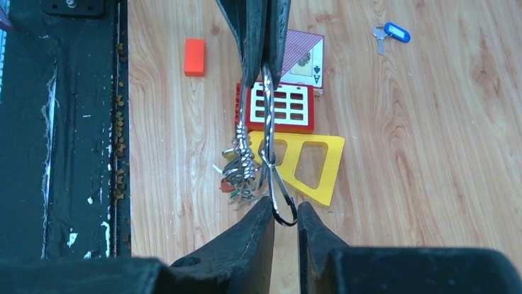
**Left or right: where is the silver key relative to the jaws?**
Right

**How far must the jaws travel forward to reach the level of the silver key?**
Approximately 39.9 centimetres

